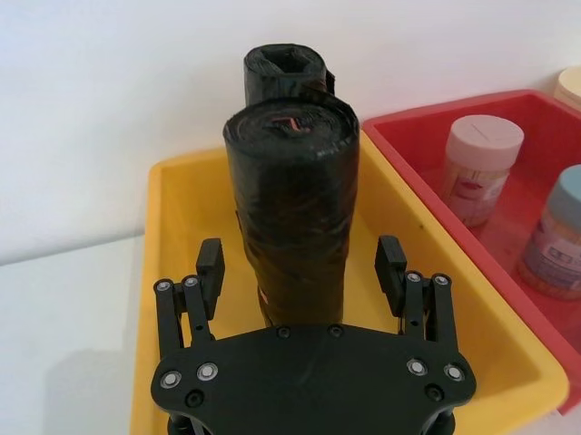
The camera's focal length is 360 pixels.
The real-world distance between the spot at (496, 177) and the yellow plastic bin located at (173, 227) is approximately 27 cm.
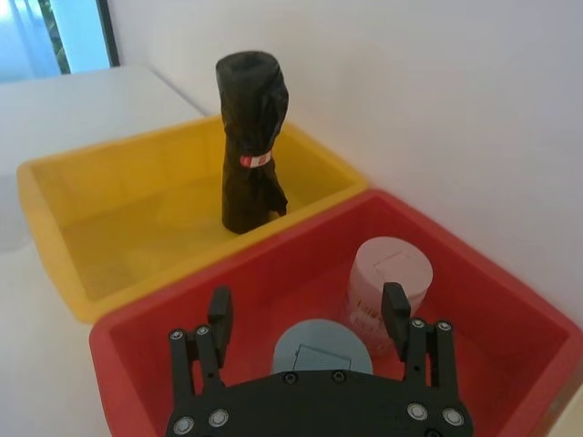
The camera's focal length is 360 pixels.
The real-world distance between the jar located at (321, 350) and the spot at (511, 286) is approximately 15 cm.
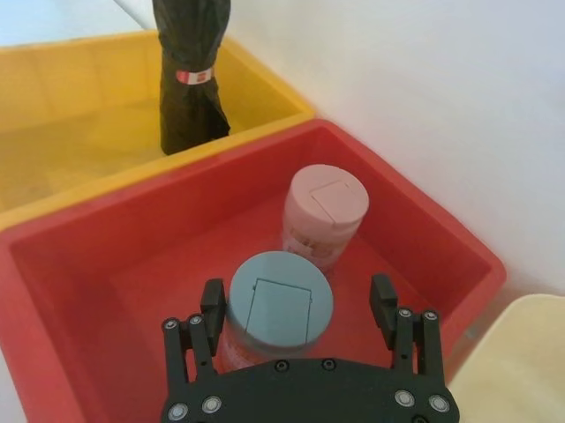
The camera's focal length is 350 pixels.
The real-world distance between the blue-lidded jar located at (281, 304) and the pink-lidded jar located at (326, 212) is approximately 7 cm.
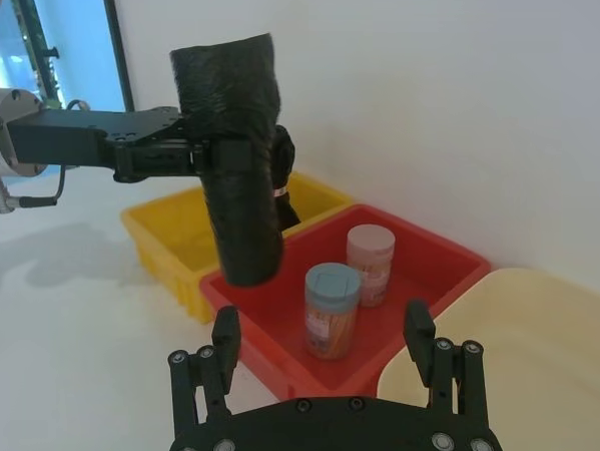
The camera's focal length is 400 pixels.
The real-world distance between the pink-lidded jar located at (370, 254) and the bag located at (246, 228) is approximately 17 cm.
